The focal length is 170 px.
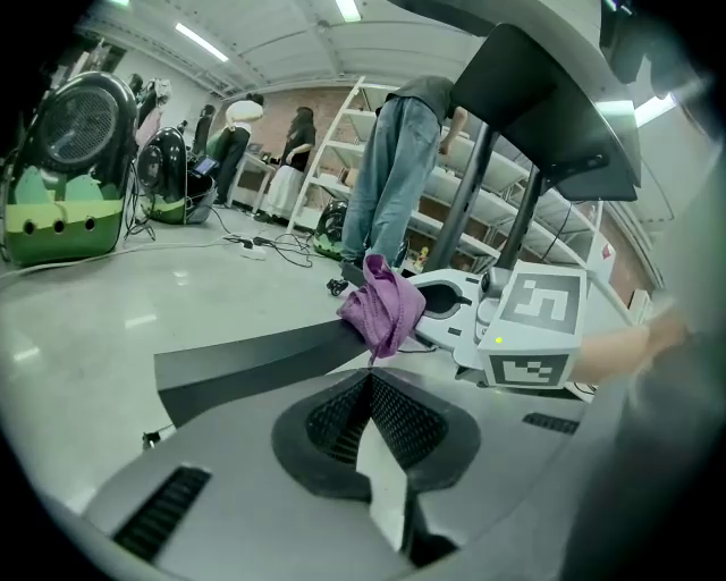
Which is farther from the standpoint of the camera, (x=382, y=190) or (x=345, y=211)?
(x=345, y=211)

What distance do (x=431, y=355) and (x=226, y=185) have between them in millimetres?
2552

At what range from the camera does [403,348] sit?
16.52 inches

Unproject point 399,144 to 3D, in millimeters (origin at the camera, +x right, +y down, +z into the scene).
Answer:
(176, -703, 707)

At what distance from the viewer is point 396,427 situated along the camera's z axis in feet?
0.251

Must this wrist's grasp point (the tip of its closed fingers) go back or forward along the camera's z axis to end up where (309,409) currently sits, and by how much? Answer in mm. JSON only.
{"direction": "back", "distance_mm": 51}

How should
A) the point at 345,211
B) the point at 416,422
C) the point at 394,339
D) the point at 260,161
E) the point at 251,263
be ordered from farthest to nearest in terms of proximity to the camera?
the point at 260,161, the point at 345,211, the point at 251,263, the point at 394,339, the point at 416,422

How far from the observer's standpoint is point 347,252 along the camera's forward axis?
962 mm

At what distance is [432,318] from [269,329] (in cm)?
28.2

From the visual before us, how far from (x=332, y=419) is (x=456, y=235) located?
399 mm

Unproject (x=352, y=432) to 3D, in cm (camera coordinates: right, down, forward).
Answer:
(-0.7, 8.6, 8.1)

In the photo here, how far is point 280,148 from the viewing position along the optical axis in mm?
2260

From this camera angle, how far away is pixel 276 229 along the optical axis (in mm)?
1579

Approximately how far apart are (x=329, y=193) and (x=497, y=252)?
1.939m

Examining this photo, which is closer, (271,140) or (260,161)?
(260,161)

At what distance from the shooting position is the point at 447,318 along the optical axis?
0.159 m

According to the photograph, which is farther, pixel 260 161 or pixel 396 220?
pixel 260 161

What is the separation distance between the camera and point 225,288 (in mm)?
337

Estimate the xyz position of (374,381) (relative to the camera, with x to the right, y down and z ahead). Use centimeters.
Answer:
(0.6, 5.9, 9.6)

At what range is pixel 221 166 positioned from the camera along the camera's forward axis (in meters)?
1.408

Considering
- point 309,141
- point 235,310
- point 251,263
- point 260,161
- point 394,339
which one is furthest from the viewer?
point 260,161

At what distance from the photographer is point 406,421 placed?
70 mm

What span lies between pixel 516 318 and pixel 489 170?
205.7 centimetres

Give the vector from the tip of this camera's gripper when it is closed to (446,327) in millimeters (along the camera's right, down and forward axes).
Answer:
(70, -13, 42)

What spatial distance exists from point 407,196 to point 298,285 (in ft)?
2.205

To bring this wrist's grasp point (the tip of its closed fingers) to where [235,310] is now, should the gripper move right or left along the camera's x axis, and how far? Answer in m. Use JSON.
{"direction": "left", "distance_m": 0.263}

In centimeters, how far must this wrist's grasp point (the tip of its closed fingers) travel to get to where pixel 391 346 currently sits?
3.9
